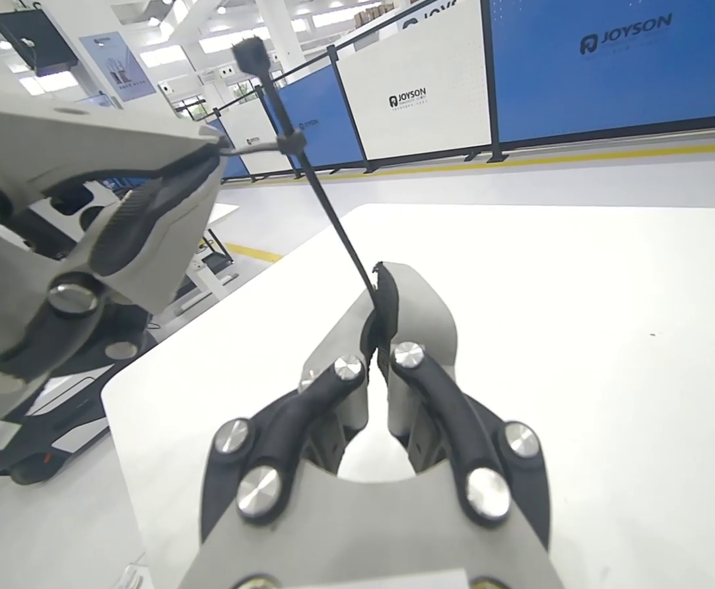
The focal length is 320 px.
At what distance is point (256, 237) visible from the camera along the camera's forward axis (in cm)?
270.3

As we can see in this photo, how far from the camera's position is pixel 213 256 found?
97.41 inches

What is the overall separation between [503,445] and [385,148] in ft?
10.176

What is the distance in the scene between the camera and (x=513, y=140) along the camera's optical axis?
2.085 m

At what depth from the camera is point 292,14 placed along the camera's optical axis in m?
4.855

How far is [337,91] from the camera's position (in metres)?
2.744

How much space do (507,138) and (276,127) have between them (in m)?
2.666

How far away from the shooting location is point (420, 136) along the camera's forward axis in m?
2.509

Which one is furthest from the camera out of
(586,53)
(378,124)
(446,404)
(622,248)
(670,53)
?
(378,124)

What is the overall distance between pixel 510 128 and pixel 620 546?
254.2 centimetres

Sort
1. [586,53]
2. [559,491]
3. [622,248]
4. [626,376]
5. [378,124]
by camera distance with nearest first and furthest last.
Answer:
[559,491] < [626,376] < [622,248] < [586,53] < [378,124]

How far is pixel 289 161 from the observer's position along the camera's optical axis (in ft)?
12.525

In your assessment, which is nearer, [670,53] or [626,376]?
[626,376]

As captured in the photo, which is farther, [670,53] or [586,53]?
[586,53]

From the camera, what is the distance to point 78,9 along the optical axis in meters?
3.666

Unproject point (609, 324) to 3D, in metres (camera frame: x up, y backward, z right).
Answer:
(-0.027, -0.245, 0.227)

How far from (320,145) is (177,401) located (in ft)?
11.292

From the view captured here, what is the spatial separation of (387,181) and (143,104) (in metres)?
3.948

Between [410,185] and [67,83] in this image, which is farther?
[67,83]

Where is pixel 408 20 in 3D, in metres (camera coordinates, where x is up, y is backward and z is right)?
(1.963, -2.048, 0.386)

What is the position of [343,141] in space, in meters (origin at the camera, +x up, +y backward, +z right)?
(1.593, -3.058, -0.103)

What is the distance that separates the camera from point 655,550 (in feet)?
0.470

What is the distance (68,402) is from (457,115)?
110.42 inches
